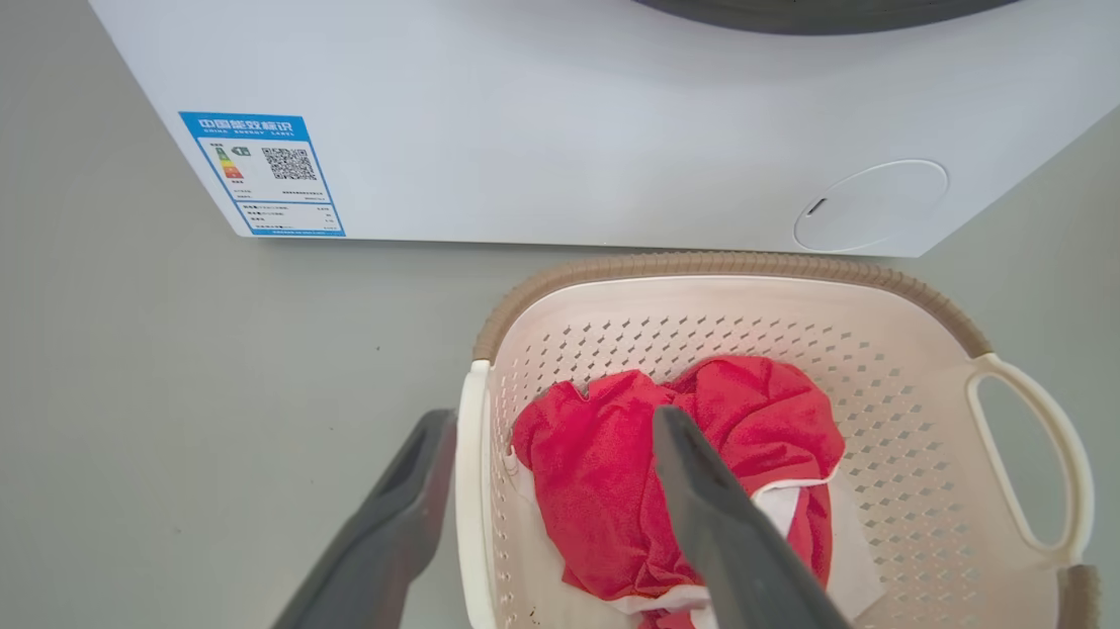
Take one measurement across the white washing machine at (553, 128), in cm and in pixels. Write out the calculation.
Physical size ≈ 56.9 cm
Opposite edges: (166, 128), (1089, 128)
Apparent size = 1089 − 166 = 923 px
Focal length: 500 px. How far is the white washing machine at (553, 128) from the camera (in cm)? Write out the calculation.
Depth = focal length × physical size ÷ apparent size = 500 × 56.9 ÷ 923 = 30.8 cm
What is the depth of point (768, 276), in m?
0.293
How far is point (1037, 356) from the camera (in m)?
0.467
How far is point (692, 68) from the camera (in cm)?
25.8
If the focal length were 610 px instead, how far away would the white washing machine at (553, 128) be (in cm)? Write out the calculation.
Depth = focal length × physical size ÷ apparent size = 610 × 56.9 ÷ 923 = 37.6 cm
